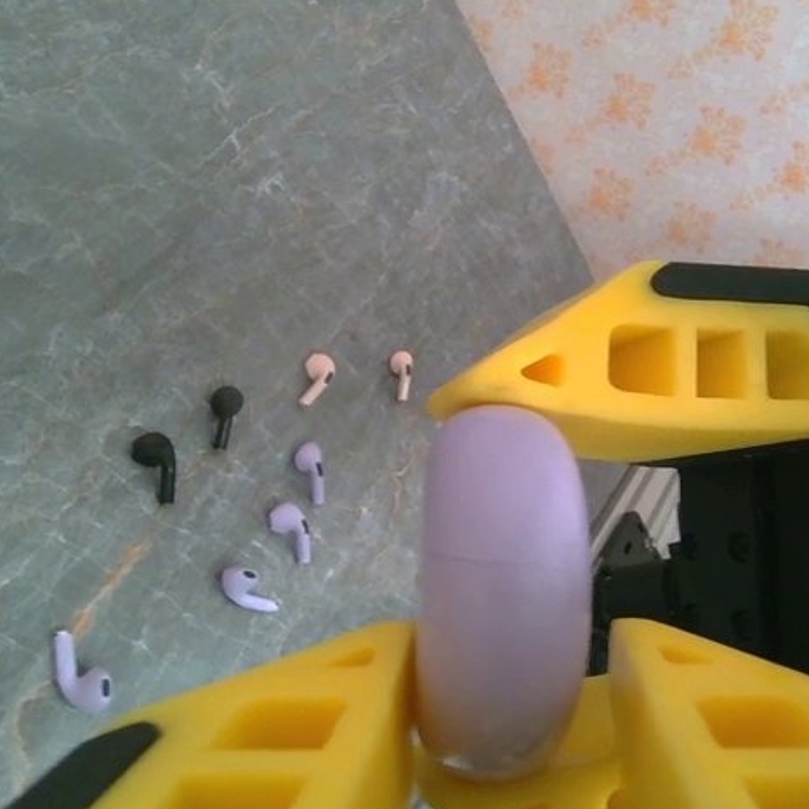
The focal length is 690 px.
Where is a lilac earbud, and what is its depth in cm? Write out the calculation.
Position in the image: (85, 691)
Opposite edges: (54, 653), (105, 706)
Span in pixels = √((105 − 54)² + (706 − 653)²) = 74 px
Physical span ≈ 2.8 cm
Depth = focal length × physical span / span in pixels = 690 × 2.8 / 74 = 26.1 cm
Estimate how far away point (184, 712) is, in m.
0.064
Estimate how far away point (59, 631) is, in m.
0.257
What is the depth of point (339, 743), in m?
0.059
